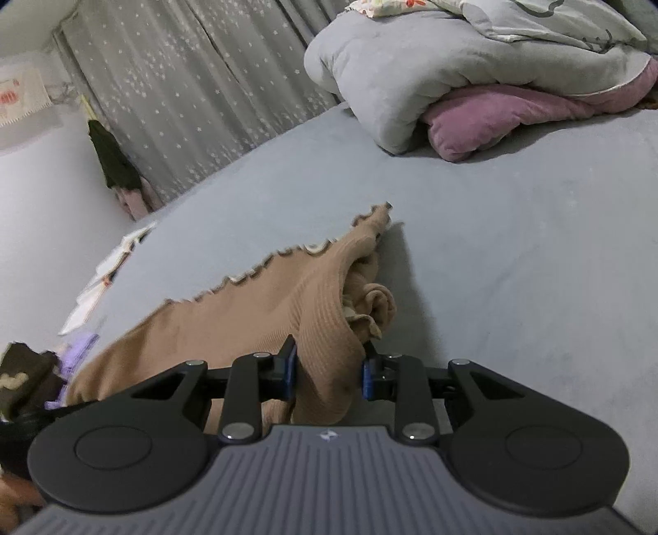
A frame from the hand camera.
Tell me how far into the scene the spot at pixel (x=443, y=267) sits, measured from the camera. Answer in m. Approximately 0.256 meters.
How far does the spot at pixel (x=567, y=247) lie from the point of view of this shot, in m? Approximately 0.196 meters.
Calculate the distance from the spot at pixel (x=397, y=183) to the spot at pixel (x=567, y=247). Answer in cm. Approximately 26.3 centimeters.
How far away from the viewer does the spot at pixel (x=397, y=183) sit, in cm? Approximately 41.6 centimeters.
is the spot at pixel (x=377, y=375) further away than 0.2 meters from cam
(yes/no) No.
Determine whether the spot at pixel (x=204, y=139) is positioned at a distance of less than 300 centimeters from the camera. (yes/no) Yes.
